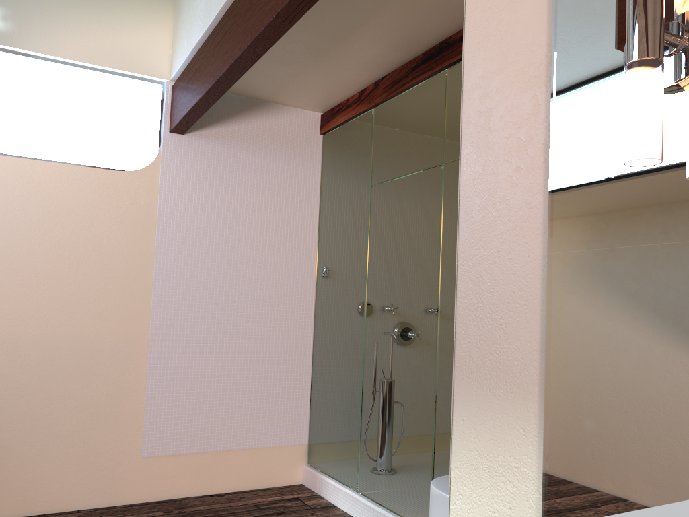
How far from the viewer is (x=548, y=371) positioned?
35.3 inches

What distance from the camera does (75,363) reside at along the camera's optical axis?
131 inches

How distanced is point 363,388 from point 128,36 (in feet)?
8.23

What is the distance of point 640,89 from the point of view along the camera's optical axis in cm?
71

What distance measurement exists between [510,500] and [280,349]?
9.90 ft

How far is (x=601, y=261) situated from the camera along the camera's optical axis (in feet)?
2.71

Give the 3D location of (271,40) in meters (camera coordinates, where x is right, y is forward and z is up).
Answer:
(-0.29, 2.36, 0.95)

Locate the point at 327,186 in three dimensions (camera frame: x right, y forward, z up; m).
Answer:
(-0.11, 3.99, 0.64)

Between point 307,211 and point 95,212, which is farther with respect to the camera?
point 307,211

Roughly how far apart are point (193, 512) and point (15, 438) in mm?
1036

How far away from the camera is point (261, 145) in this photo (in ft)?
12.8

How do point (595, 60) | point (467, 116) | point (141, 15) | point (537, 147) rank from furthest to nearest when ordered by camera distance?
point (141, 15) > point (467, 116) > point (537, 147) > point (595, 60)

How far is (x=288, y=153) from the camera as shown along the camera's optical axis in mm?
3999

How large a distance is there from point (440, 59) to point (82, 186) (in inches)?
81.9

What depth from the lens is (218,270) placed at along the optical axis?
12.2 feet

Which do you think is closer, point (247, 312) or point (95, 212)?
point (95, 212)

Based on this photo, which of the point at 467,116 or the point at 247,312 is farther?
the point at 247,312

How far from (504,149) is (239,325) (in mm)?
2945

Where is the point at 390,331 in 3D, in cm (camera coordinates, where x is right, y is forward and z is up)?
(25, 320, -26)

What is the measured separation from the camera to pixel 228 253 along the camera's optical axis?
12.3 ft

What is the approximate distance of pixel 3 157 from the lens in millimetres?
3193

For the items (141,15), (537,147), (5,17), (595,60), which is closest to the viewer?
(595,60)

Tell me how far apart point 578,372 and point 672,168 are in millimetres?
300
